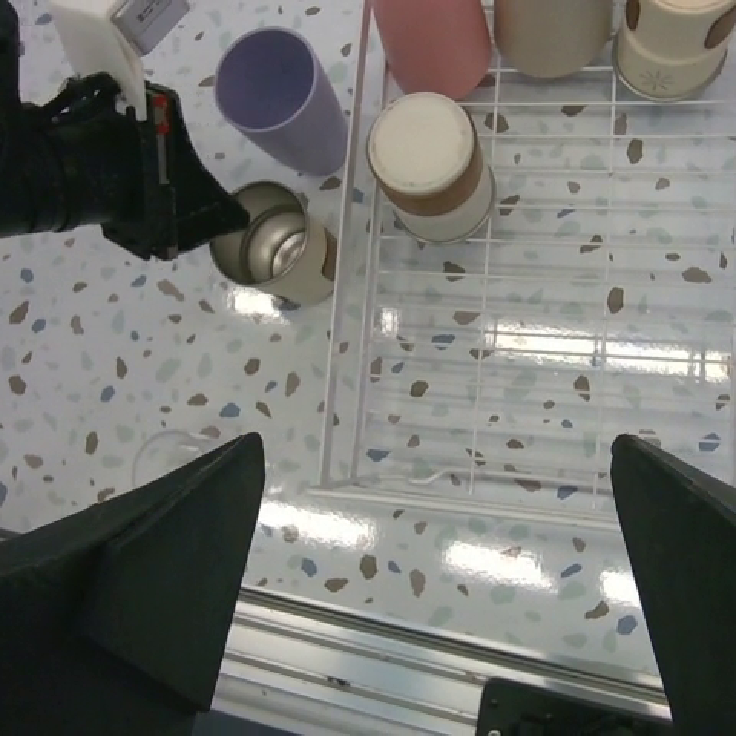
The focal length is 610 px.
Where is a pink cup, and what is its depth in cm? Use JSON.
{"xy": [437, 42], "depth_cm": 38.8}
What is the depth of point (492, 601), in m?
0.453
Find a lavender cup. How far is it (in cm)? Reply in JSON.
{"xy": [273, 92], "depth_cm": 46.0}
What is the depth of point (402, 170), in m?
0.359
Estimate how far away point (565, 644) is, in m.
0.440
